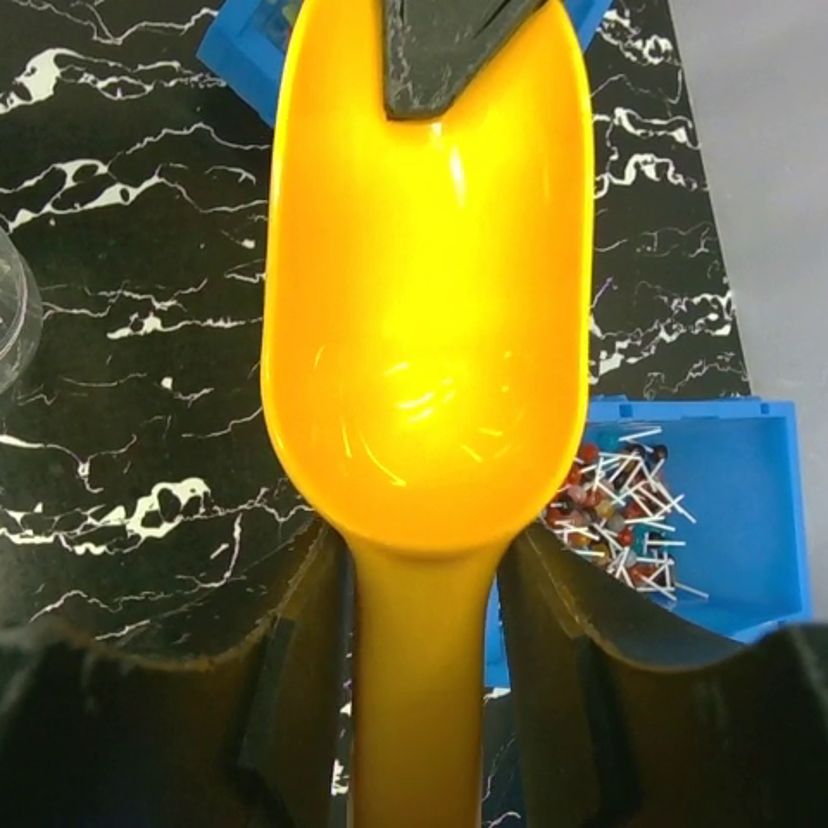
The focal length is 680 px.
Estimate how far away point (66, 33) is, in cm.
33.1
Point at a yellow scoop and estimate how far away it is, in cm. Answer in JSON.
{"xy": [423, 349], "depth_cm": 14.1}
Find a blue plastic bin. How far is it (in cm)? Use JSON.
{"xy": [247, 35], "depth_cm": 32.2}
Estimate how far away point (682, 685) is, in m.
0.044
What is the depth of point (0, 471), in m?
0.303
